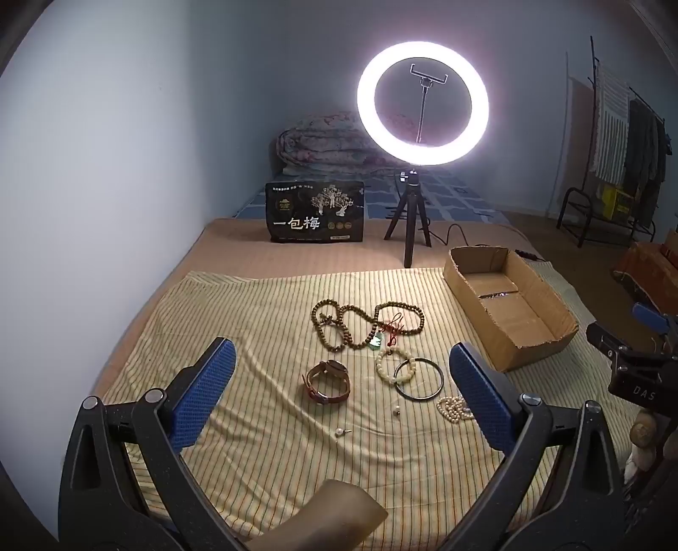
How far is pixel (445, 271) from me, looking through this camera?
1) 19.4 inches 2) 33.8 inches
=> 1
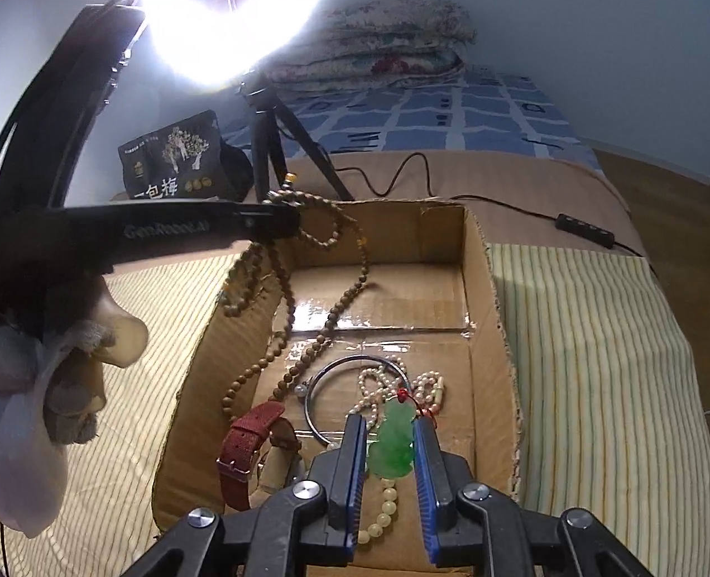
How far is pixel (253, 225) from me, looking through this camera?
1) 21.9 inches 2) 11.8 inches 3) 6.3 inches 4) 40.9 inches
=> 3
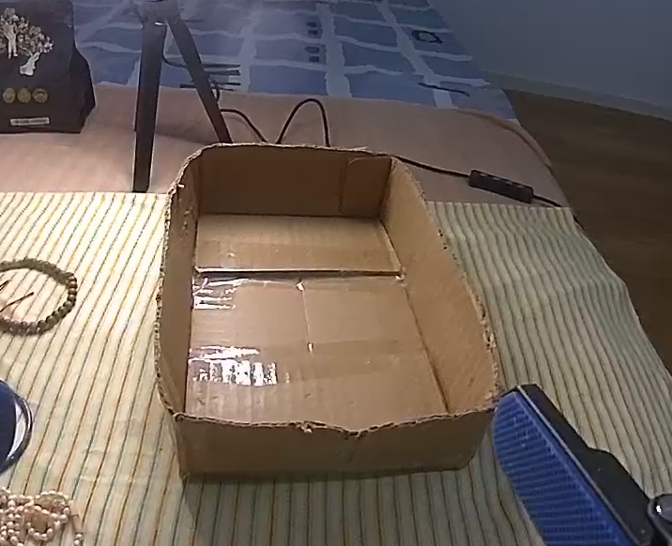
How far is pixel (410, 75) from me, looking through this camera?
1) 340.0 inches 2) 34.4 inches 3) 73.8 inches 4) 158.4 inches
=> 2
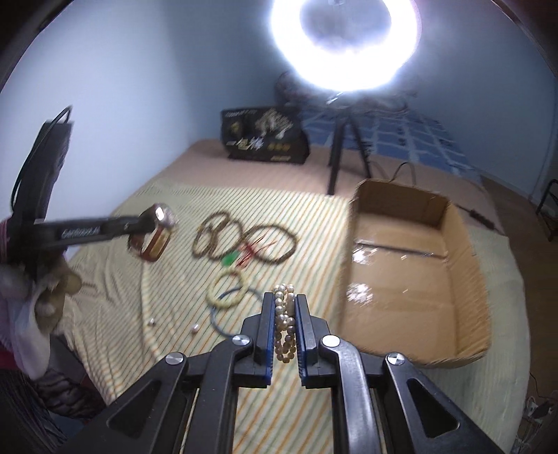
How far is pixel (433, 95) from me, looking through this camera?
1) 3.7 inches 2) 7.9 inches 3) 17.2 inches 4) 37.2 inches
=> 4
